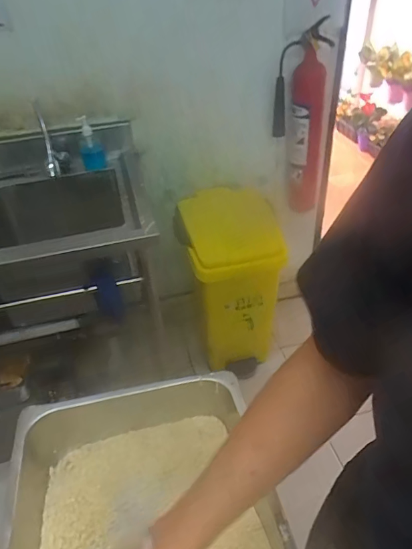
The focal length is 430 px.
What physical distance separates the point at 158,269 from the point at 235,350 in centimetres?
43.0

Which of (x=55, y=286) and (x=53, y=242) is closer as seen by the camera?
(x=53, y=242)

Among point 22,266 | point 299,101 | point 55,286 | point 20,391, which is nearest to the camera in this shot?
point 22,266

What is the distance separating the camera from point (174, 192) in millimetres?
1719

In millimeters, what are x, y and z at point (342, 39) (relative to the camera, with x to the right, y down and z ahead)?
(474, -818, 1483)

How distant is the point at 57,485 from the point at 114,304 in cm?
76.5

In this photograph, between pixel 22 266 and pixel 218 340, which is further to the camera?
pixel 218 340

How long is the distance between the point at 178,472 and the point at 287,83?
4.302 feet

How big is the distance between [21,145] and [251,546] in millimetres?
1339

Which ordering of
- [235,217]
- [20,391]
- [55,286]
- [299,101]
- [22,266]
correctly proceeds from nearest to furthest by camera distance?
[22,266], [55,286], [20,391], [299,101], [235,217]

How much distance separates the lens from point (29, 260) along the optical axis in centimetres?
104.9

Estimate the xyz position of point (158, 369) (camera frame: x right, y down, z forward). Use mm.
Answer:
(-193, 385, 1721)

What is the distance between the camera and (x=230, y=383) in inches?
25.87

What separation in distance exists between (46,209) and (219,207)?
24.48 inches

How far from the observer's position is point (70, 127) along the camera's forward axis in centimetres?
144.1

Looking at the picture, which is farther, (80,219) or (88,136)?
(80,219)

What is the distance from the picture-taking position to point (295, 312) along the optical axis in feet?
6.630

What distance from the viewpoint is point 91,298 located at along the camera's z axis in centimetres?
126.8

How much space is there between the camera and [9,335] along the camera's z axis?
4.827ft

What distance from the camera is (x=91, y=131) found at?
1.372m

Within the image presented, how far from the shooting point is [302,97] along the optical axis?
149.4cm

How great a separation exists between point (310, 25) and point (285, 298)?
3.639 ft

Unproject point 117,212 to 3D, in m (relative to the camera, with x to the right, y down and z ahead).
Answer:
(-0.338, -0.239, 1.627)
